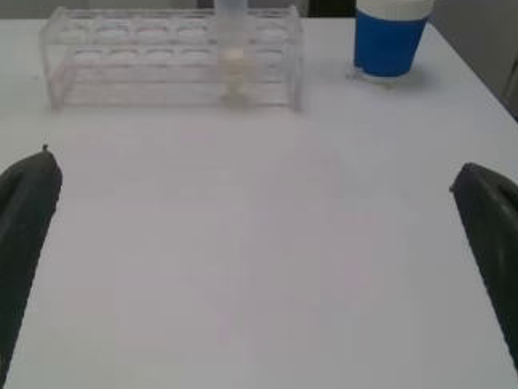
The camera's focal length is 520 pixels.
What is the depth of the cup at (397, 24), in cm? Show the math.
True span ≈ 6.6 cm
Endpoints: (357, 9), (421, 33)
Apparent span = √((421 - 357)² + (33 - 9)²) = 68 px
Depth = focal length × true span / apparent span = 520 × 6.6 / 68 = 50.5 cm
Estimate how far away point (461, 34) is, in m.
1.553
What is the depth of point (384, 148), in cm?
44.2
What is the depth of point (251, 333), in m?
0.300
